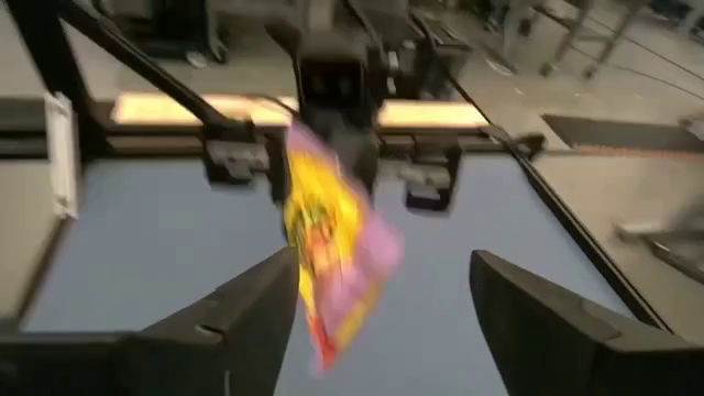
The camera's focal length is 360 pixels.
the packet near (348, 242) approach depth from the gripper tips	4 cm
